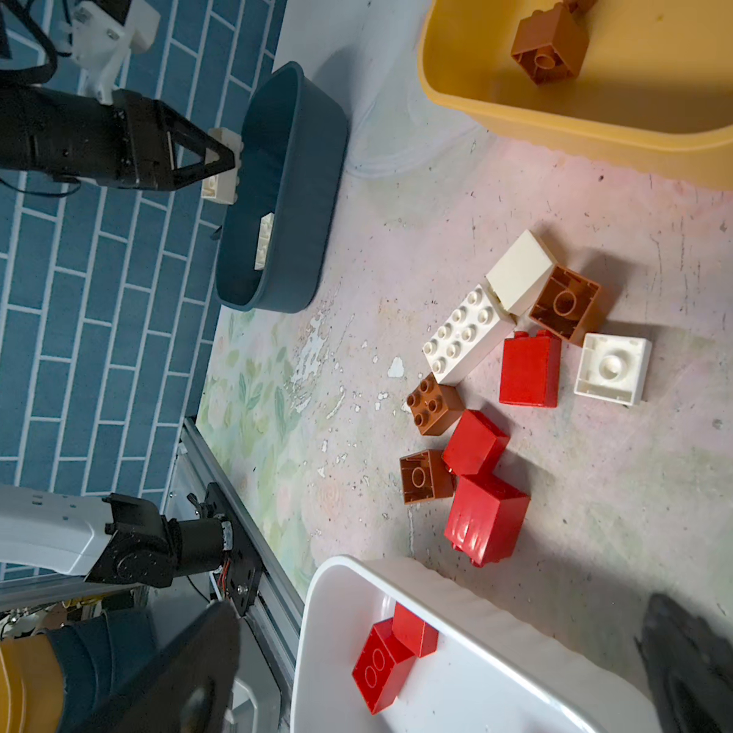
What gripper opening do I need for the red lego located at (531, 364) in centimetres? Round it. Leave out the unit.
3
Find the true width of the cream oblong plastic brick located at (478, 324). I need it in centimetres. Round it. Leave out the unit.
4
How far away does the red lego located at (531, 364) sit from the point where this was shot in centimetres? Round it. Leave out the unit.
25
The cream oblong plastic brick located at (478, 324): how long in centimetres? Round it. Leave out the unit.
7
